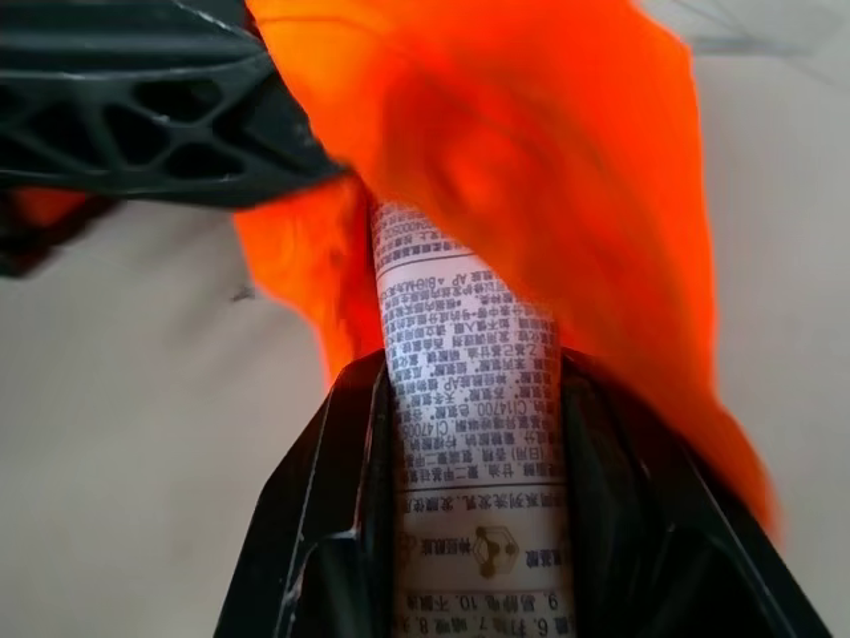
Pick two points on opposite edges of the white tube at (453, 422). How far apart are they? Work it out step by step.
True size ≈ 2.4 cm
Endpoints: (396, 425), (559, 417)
Size in the image = √((559 − 396)² + (425 − 417)²) = 163 px
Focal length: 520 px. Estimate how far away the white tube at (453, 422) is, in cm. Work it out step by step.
Distance = focal length × true size ÷ size in the image = 520 × 2.4 ÷ 163 = 7.7 cm
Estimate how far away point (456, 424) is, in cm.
7.2
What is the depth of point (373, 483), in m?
0.064
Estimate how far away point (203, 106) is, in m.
0.069
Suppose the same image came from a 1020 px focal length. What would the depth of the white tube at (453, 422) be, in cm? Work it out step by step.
Distance = focal length × true size ÷ size in the image = 1020 × 2.4 ÷ 163 = 15.0 cm
